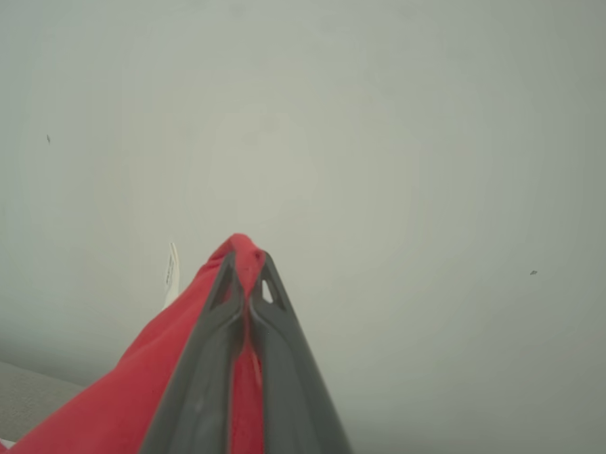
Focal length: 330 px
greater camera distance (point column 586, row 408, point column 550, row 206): point column 586, row 408
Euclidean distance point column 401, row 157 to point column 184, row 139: 0.23m
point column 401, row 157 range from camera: 0.36m
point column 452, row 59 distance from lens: 0.33m
